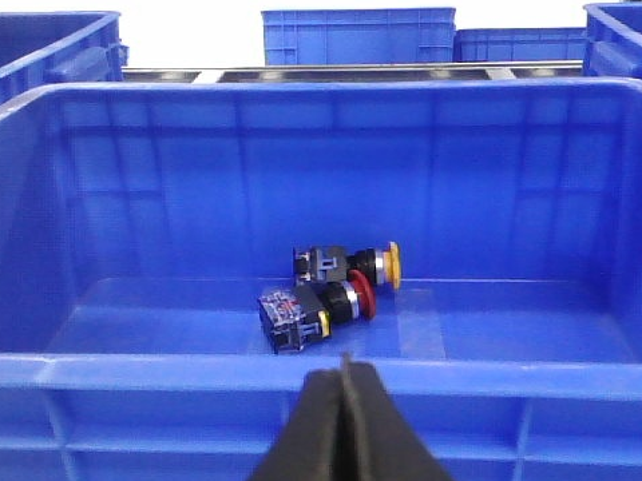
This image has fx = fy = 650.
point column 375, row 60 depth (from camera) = 1295 mm
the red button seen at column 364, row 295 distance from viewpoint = 455 mm
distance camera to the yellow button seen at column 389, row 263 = 474 mm
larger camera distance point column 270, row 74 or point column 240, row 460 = point column 270, row 74
